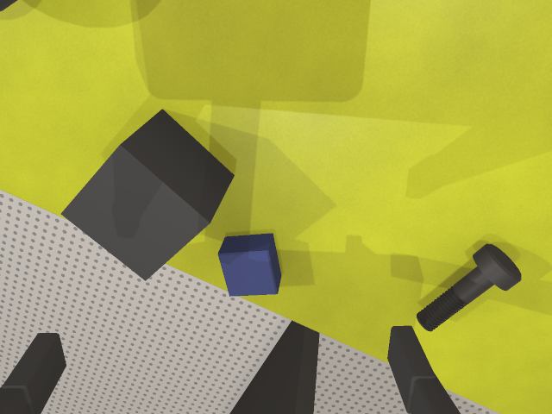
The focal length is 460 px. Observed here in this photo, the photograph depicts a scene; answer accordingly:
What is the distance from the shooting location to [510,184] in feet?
0.590

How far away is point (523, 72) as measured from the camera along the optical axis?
160 mm

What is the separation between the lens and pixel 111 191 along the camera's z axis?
0.523ft

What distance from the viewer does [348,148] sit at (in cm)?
18.2

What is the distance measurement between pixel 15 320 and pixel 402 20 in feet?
5.727

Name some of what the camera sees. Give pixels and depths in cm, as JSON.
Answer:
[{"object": "bolt", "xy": [472, 285], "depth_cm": 18.9}, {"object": "block", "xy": [151, 196], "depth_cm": 15.8}]

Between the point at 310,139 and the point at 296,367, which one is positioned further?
the point at 296,367

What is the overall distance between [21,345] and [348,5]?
182.3cm

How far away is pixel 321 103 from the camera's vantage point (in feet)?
0.573

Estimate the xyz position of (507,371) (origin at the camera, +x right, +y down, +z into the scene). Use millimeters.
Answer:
(114, 81, 226)

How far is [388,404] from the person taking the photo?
1515mm

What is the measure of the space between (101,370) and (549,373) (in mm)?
1672

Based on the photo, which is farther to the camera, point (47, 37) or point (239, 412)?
point (239, 412)

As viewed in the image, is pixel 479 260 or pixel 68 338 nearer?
pixel 479 260

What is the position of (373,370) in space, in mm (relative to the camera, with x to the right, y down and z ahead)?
(308, 515, 1449)

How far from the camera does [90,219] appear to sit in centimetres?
16.7

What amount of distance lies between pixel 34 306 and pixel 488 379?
1593 mm

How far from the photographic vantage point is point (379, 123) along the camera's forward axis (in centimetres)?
17.5
